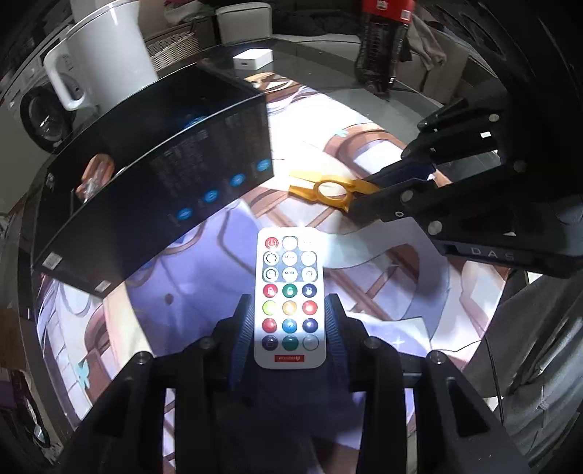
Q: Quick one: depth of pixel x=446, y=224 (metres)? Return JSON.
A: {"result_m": 0.077}
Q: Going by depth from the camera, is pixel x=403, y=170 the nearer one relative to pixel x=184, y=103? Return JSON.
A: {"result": true}
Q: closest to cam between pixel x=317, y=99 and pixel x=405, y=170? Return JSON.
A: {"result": "pixel x=405, y=170"}
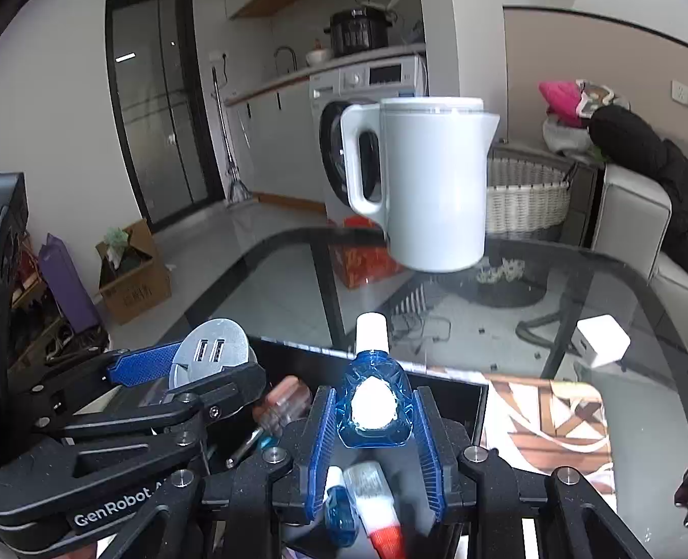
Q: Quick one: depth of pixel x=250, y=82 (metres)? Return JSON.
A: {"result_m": 2.155}
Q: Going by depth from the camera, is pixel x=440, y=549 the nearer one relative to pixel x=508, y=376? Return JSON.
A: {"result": true}
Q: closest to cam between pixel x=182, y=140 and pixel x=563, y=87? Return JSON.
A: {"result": "pixel x=563, y=87"}
